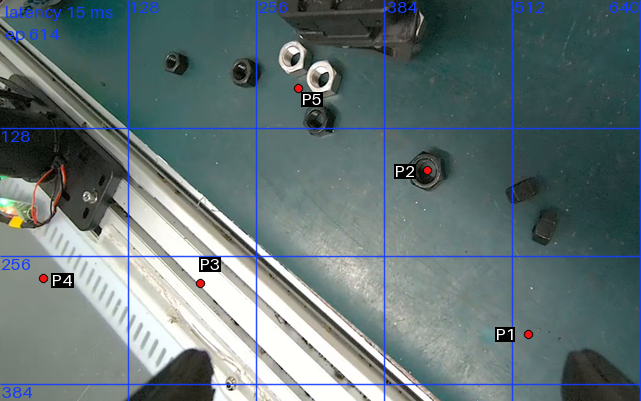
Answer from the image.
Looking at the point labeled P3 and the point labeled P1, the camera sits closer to the point labeled P1.
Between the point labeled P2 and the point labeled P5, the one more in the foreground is the point labeled P2.
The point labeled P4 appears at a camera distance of 0.435 m.
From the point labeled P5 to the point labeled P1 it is 0.239 m.
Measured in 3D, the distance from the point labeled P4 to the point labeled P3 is 0.199 m.
